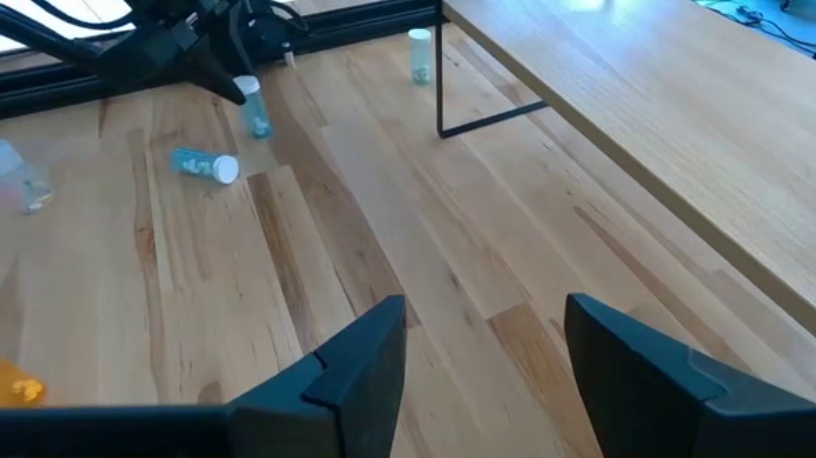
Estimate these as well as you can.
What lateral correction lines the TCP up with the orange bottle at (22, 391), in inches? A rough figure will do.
left by 11 inches
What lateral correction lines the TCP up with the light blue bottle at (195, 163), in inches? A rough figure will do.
left by 10 inches
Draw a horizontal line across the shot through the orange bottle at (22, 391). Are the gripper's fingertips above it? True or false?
true
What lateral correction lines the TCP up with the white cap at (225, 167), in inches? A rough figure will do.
left by 9 inches
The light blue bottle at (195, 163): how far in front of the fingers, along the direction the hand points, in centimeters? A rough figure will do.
34 centimeters
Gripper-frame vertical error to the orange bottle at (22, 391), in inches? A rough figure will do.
down by 6 inches
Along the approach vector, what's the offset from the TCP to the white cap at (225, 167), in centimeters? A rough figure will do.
33 centimeters
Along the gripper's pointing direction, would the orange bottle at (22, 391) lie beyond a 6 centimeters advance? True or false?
true
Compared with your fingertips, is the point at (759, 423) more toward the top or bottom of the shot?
bottom
